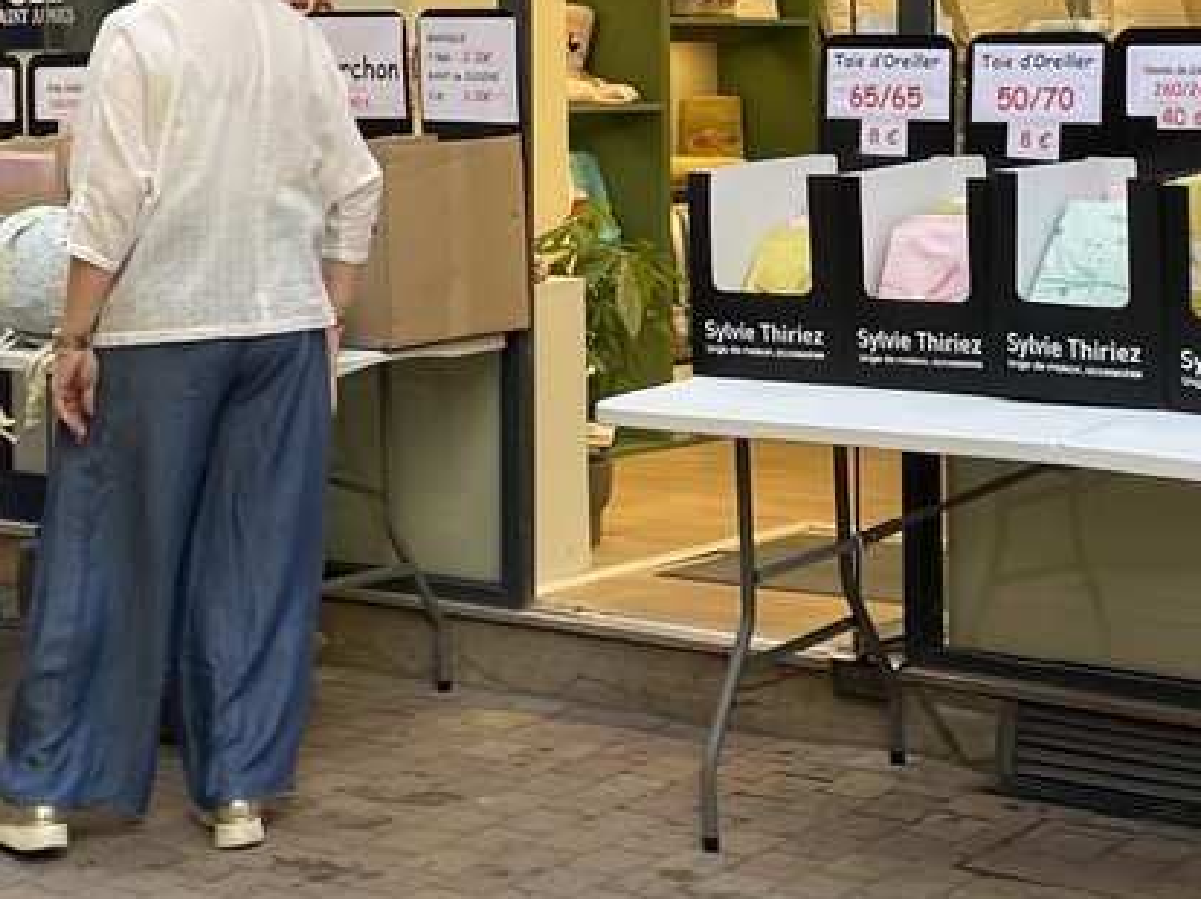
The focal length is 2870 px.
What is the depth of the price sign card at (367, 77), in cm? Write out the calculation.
Edge pixels: (369, 10), (369, 135)
Physical span ≈ 31.7 cm
Span in the image = 135 - 10 = 125 px
Distance from the camera = focal length × physical span / span in the image = 2870 × 31.7 / 125 = 727.8 cm
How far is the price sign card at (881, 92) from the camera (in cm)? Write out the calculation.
Edge pixels: (821, 100), (954, 100)
Physical span ≈ 28.8 cm
Span in the image = 954 - 821 = 133 px
Distance from the camera = focal length × physical span / span in the image = 2870 × 28.8 / 133 = 621.5 cm
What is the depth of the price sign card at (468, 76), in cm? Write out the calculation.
Edge pixels: (468, 8), (468, 130)
Physical span ≈ 30.3 cm
Span in the image = 130 - 8 = 122 px
Distance from the camera = focal length × physical span / span in the image = 2870 × 30.3 / 122 = 712.8 cm
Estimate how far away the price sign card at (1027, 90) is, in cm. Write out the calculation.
Edge pixels: (966, 98), (1106, 98)
Physical span ≈ 29.2 cm
Span in the image = 1106 - 966 = 140 px
Distance from the camera = focal length × physical span / span in the image = 2870 × 29.2 / 140 = 598.6 cm
